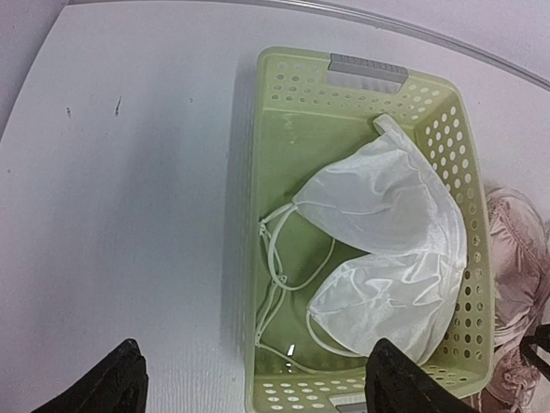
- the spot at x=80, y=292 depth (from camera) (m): 0.251
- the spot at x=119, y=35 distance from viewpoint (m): 0.333
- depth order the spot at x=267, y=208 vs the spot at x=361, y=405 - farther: spot at x=267, y=208
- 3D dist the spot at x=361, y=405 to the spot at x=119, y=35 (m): 0.465
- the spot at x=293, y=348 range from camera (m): 0.267
